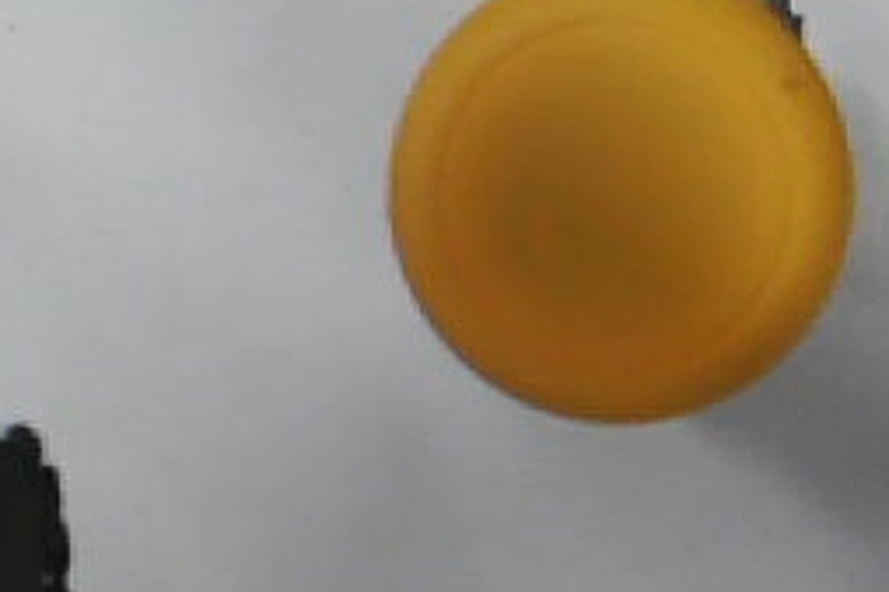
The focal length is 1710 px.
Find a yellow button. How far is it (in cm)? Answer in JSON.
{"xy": [617, 173], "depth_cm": 13.8}
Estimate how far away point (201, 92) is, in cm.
21.7
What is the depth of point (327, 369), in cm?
21.8
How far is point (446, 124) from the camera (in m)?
0.140
